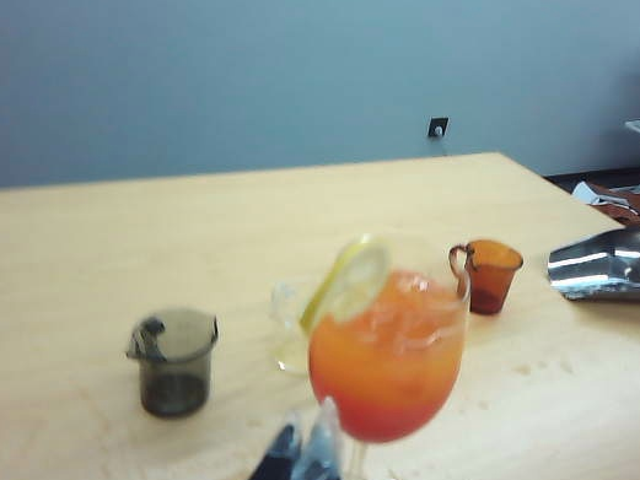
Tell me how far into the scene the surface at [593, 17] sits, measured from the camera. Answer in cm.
Seen from the camera, the surface at [593, 17] lies at a depth of 241.9cm.
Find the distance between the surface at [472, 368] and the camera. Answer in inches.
The estimated depth of the surface at [472, 368] from the camera is 19.8in.
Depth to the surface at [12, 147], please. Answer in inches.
In this image, the depth of the surface at [12, 147] is roughly 65.3in.
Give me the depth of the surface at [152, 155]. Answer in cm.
The distance from the camera to the surface at [152, 155] is 185.2cm.
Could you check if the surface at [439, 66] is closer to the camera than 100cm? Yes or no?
no
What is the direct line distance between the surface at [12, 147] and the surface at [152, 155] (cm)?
In the real scene, the surface at [12, 147] and the surface at [152, 155] are separated by 38.7cm, point to point.
